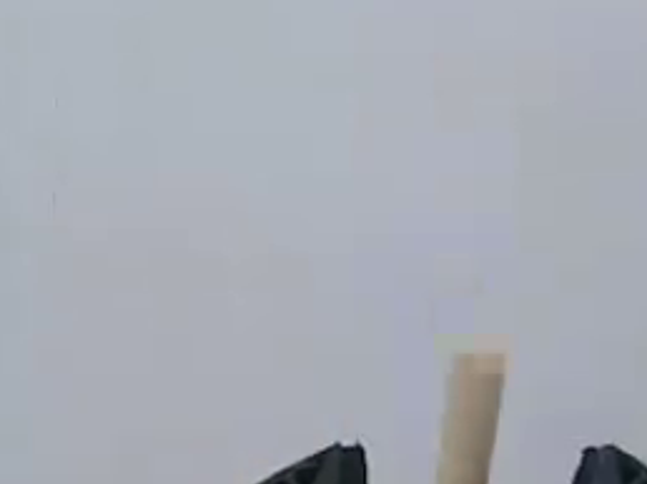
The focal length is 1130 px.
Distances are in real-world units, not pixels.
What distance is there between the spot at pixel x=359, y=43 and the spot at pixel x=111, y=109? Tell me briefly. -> About 9.5 cm apart.
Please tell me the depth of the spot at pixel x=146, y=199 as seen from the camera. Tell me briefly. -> Maybe 43.0 cm.
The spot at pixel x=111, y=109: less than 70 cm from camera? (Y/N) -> Y
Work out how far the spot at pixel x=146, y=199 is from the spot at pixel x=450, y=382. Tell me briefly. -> Roughly 13.2 cm in a straight line.
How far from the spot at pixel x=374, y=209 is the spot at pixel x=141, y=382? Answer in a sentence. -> I get 12.5 cm.
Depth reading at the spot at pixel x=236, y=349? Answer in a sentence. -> That's 44.9 cm.
